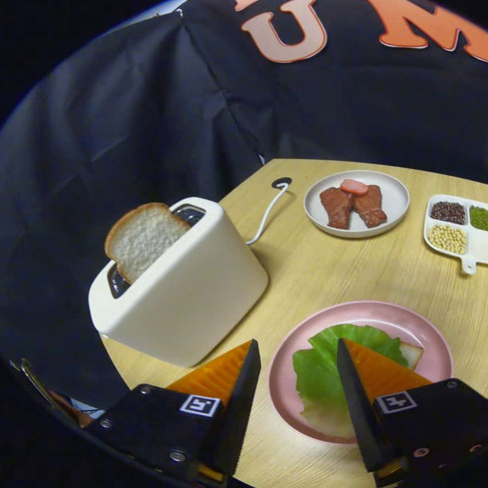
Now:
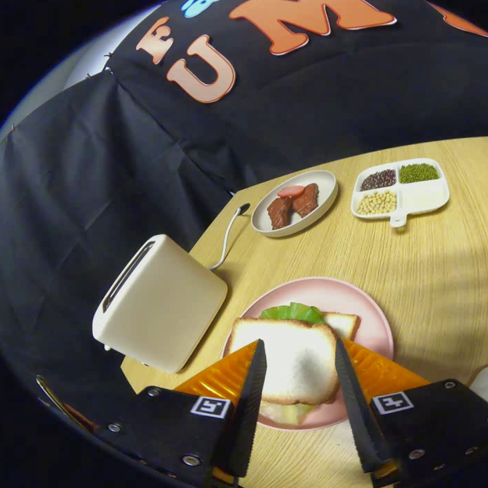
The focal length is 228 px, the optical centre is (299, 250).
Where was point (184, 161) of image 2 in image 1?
[222, 112]
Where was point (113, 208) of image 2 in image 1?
[129, 144]
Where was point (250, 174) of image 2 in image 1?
[286, 143]
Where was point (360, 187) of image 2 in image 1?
[430, 213]
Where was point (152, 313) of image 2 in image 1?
[185, 307]
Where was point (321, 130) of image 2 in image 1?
[390, 129]
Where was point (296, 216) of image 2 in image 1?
[356, 218]
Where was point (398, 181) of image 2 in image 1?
[470, 223]
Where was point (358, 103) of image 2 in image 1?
[441, 121]
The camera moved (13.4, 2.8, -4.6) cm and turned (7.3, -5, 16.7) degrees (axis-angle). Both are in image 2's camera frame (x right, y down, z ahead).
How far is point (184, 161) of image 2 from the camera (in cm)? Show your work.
Same point in image 1: (222, 112)
Lens distortion: too large to triangulate
Estimated depth ≈ 98.7 cm
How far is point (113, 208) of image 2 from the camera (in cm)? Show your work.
Same point in image 1: (129, 144)
Lens distortion: too large to triangulate
Estimated depth ≈ 77.2 cm
